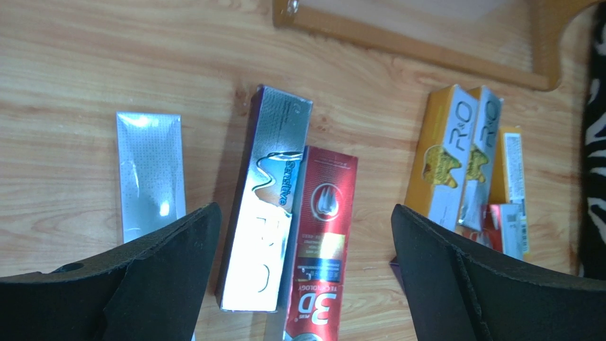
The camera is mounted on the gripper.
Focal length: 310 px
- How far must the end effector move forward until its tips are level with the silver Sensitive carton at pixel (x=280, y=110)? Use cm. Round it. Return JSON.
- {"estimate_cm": 13}
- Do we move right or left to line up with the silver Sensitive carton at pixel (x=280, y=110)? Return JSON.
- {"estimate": "left"}
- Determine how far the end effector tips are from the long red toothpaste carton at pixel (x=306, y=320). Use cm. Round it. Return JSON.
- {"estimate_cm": 16}
